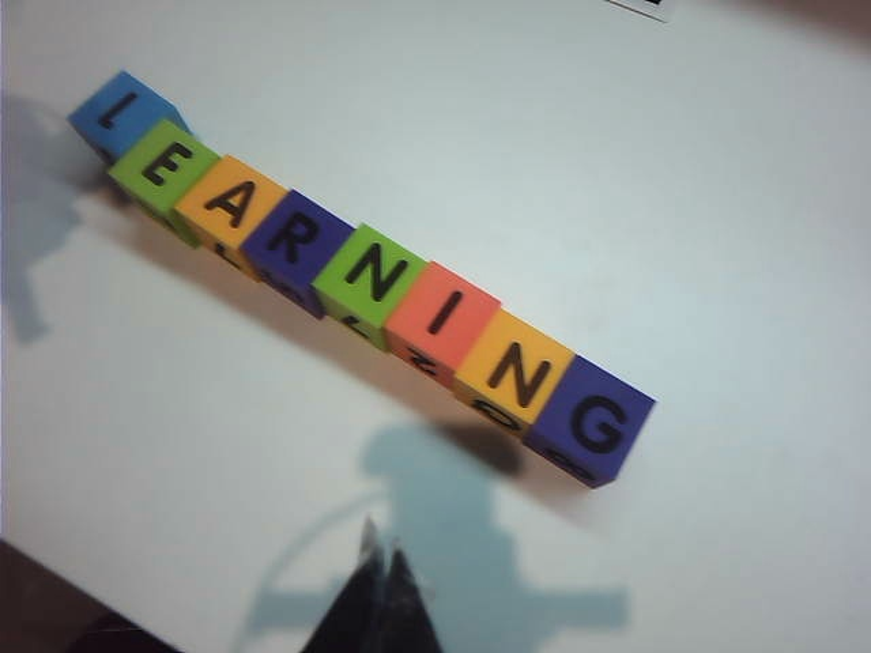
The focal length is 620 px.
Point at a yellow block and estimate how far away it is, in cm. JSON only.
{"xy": [509, 374], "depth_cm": 34.6}
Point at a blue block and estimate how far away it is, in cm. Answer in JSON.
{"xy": [116, 116], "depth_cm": 40.1}
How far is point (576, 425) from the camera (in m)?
0.336
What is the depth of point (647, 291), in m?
0.417
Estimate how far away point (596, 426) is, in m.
0.335
